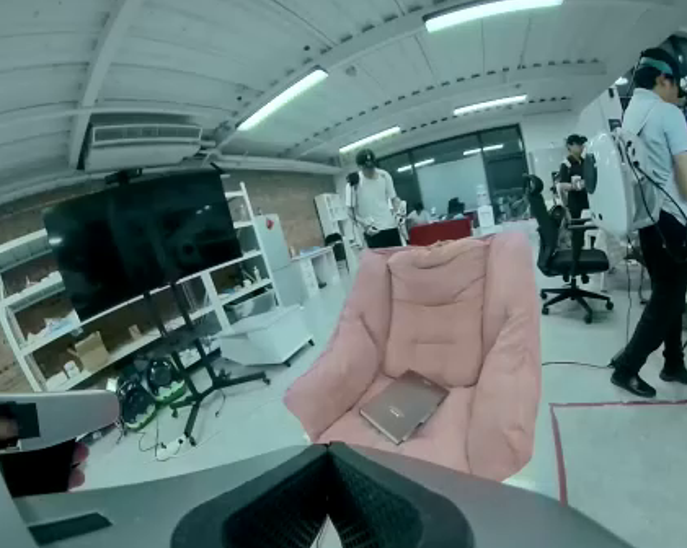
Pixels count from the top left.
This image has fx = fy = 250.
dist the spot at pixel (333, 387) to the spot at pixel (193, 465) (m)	1.1
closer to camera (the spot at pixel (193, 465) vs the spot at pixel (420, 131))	spot at pixel (193, 465)
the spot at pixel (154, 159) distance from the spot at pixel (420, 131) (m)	5.1
